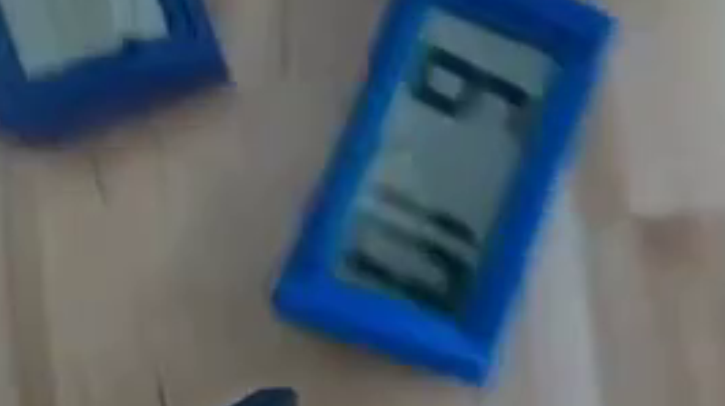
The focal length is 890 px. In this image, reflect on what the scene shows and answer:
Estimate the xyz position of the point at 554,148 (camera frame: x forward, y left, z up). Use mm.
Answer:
(139, -31, 9)

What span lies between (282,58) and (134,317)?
0.050 metres

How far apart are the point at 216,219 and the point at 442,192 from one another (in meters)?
0.039

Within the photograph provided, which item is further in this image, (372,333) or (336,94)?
(336,94)

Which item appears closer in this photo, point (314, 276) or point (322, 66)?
point (314, 276)

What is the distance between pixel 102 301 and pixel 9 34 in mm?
44

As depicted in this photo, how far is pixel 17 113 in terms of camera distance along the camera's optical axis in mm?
140

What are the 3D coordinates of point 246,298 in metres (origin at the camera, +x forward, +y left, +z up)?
(0.150, 0.019, -0.016)

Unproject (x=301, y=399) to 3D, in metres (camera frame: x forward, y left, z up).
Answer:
(0.147, 0.010, -0.033)

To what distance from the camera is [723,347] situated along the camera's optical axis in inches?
5.85

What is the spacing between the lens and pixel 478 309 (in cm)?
13.5

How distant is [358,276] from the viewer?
0.450 ft

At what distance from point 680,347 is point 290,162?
0.075 m

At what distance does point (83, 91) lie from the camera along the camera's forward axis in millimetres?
141

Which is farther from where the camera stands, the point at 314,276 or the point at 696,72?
the point at 696,72

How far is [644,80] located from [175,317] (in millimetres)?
91

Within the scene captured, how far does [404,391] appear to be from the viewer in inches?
5.80

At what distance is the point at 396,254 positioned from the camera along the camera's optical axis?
138 mm

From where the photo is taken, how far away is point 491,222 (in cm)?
13.8

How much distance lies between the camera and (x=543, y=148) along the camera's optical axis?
0.457ft

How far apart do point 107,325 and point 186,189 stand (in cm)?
2.6
